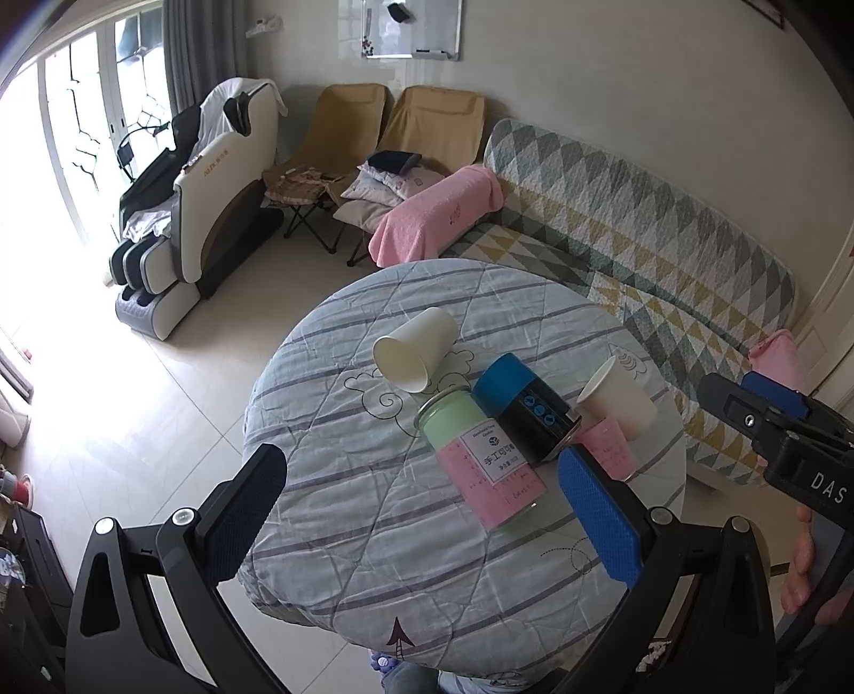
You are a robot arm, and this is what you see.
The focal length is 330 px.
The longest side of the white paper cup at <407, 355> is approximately 10.3 cm.
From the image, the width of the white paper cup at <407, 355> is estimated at 5.9 cm.
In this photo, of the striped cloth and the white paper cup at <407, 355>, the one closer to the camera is the striped cloth.
